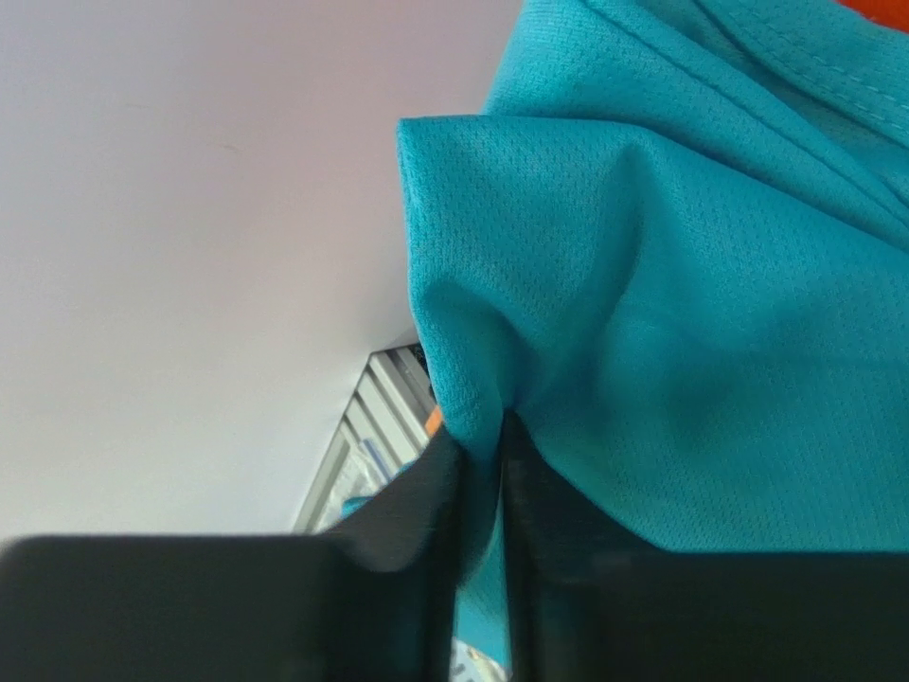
How far would the fingers have to move in a straight line to touch the teal-blue cloth at (746,214) (centimeters)? Return JSON. Answer: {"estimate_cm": 8.0}
